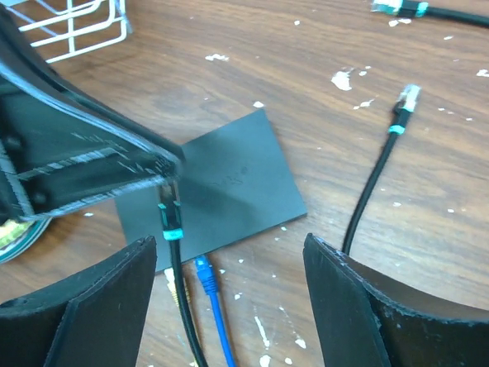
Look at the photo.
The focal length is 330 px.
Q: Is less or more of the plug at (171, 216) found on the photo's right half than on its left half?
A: less
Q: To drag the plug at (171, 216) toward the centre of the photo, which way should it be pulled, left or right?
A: right
